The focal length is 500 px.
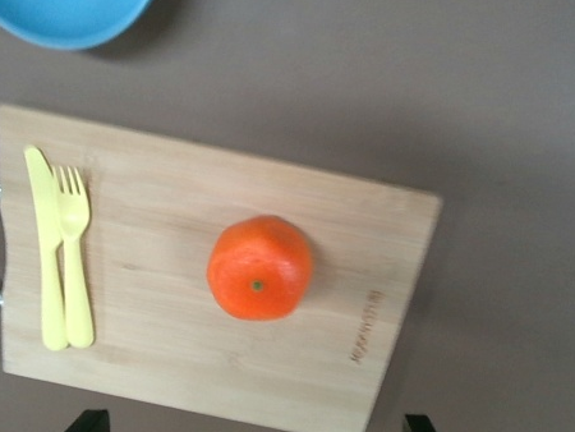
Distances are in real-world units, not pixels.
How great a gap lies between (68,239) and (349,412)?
27.7 centimetres

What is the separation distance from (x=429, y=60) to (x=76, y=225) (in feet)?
0.94

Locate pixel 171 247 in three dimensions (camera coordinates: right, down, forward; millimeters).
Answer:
(-91, 25, 388)

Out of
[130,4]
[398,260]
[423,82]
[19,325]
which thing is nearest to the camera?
[130,4]

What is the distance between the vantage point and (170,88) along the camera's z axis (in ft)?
1.19

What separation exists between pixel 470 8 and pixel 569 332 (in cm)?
27.1

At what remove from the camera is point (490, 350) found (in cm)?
41.4

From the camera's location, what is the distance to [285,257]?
1.090 feet

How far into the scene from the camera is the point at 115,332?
1.360ft

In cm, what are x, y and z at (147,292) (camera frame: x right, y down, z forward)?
(-11.4, 6.2, 40.1)

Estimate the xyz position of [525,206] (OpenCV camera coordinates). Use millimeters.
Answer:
(181, -7, 377)

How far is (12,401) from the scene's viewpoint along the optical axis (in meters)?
0.46

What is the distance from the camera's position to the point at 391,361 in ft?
1.38

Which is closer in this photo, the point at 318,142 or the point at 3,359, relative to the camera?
the point at 318,142

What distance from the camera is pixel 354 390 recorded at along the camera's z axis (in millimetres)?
420

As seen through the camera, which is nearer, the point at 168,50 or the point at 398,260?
the point at 168,50

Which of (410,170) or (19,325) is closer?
(410,170)

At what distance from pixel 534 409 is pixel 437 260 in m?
0.18

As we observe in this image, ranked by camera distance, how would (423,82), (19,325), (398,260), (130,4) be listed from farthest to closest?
(19,325), (398,260), (423,82), (130,4)

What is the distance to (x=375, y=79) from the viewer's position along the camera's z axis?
355mm

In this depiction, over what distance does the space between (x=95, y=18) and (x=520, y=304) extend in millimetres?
381

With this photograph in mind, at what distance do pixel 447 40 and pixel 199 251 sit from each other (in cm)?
23.5

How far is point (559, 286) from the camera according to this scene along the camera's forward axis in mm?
395
